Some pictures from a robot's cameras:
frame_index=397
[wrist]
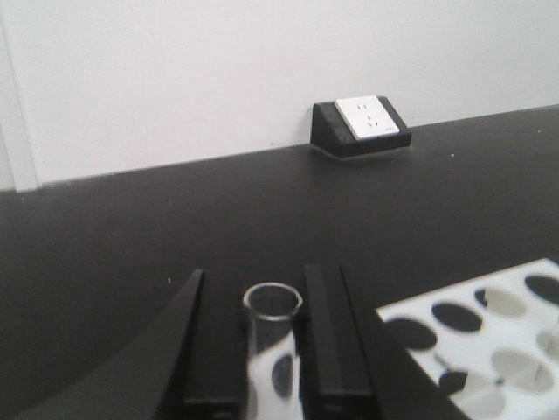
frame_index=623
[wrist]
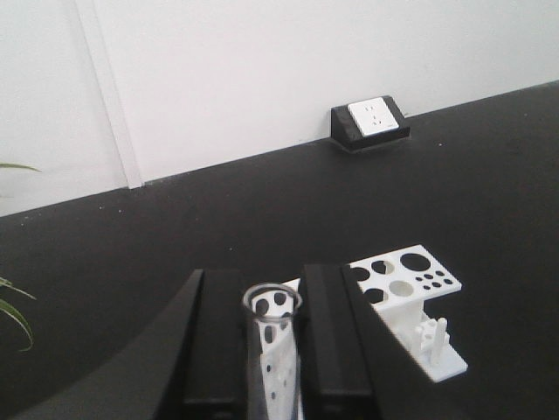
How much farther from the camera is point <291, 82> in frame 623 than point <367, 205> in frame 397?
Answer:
34.3 cm
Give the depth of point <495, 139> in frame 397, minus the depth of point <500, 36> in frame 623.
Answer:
-24.3 cm
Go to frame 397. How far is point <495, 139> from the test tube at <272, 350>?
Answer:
79.5 cm
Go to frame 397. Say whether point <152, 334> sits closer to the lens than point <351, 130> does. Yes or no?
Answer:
Yes
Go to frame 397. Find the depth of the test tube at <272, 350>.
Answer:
10.5 cm
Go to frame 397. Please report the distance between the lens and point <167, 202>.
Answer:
52.8 cm
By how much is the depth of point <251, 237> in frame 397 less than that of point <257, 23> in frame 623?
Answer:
33.9 cm
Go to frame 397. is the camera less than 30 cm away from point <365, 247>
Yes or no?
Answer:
No
